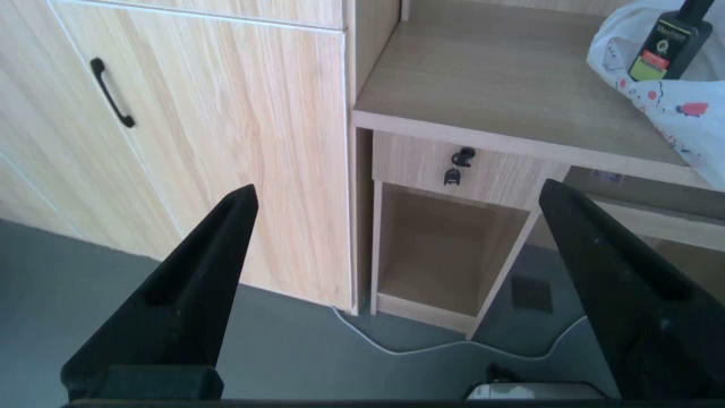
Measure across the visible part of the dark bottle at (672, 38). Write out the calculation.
Real span ~ 6.9 cm
Endpoints: (654, 26), (695, 55)
Span in pixels = sqrt((695 - 654)**2 + (55 - 26)**2) = 50 px
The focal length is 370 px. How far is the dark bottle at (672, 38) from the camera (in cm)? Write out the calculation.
Distance from the camera = focal length * real span / span in pixels = 370 * 6.9 / 50 = 51.1 cm
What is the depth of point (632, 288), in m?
0.084
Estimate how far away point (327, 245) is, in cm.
83.0
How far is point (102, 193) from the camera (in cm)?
96.8
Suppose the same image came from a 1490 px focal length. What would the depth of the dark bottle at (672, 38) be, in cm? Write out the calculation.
Distance from the camera = focal length * real span / span in pixels = 1490 * 6.9 / 50 = 205.6 cm
